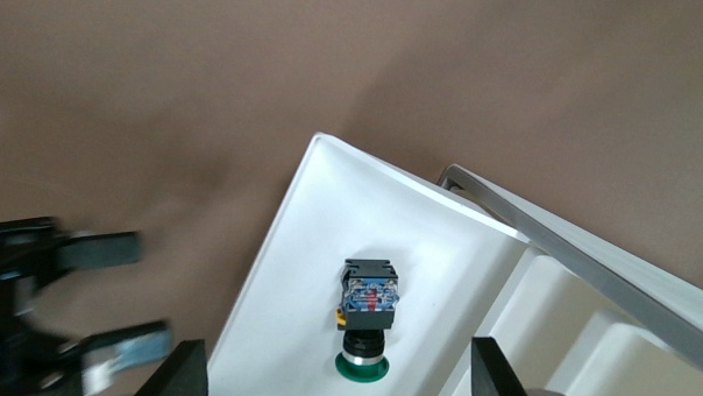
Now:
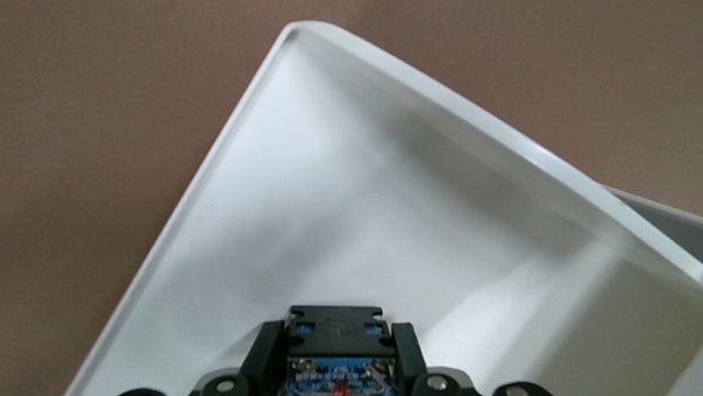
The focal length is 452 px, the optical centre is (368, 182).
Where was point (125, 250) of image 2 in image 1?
[243, 241]
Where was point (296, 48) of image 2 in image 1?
[321, 143]
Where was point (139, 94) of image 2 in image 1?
[244, 156]
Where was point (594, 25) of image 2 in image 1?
[516, 76]
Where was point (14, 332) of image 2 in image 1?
[191, 288]
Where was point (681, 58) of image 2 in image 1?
[586, 87]
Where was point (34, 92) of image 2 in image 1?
[193, 162]
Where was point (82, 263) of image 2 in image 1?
[221, 249]
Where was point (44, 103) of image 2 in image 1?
[198, 166]
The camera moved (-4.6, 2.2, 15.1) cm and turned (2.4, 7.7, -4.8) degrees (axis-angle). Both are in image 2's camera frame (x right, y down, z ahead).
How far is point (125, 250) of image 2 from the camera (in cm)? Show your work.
Same point in image 1: (243, 241)
Lens distortion: small
With the camera's turn undone = (243, 241) rotated by (-2.4, -7.7, 4.8) degrees = (168, 250)
Parallax in x = 168 - 125 = 43 px
Pixels from centre = 168 - 368 = -200 px
Depth = (focal length * move right - pixels from centre * move ahead) / parallax = (452 * (-4.6) - (-200) * 15.1) / 43 = (-2079.2 - (-3020)) / 43 = 940.8 / 43 = 21.9 cm
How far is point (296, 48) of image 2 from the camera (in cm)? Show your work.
Same point in image 1: (321, 143)
Lens distortion: small
With the camera's turn undone = (321, 143) rotated by (-2.4, -7.7, 4.8) degrees = (261, 155)
Parallax in y = 155 - 48 = 107 px
Pixels from centre = 155 - 182 = -27 px
Depth = (focal length * move down - pixels from centre * move ahead) / parallax = (452 * 2.2 - (-27) * 15.1) / 107 = (994.4 - (-407.7)) / 107 = 1402.1 / 107 = 13.1 cm
